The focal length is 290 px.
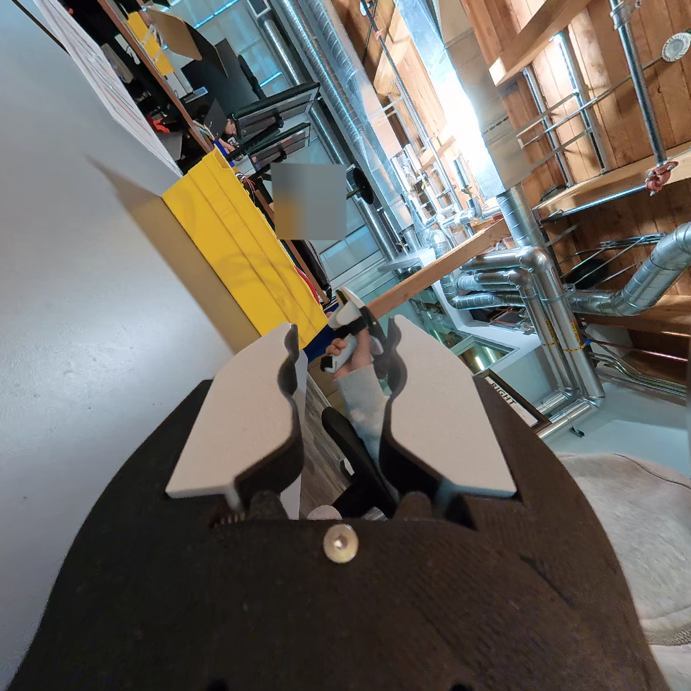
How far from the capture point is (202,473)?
0.214ft

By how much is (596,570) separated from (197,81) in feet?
22.08

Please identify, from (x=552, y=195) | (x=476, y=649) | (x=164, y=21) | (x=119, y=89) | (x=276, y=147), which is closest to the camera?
(x=476, y=649)

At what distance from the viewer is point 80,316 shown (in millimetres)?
152

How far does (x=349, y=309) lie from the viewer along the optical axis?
52.5 centimetres

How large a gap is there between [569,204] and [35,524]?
3.40 meters

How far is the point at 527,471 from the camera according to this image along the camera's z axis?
65 mm

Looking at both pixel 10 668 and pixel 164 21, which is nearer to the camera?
pixel 10 668

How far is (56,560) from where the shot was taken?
0.290 feet

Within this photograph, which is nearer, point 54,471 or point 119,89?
point 54,471

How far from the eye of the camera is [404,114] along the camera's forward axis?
4.30 metres

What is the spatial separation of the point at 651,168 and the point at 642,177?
6.1cm

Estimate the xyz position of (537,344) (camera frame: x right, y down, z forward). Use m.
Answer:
(2.070, -0.010, 3.150)

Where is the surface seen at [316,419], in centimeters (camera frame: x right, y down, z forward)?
(-35.1, 88.8, 348.5)

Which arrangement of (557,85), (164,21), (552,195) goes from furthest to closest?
(552,195) → (557,85) → (164,21)

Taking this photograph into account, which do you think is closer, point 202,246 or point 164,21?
point 202,246

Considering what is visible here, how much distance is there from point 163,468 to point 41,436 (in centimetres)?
7.7

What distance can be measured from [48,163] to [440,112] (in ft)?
15.55

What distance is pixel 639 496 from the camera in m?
0.28

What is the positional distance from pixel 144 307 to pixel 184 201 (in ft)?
0.87

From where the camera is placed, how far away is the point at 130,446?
13.4cm

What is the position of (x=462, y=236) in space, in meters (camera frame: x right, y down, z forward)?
(1.661, -1.551, 4.157)

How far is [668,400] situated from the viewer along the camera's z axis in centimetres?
258.9
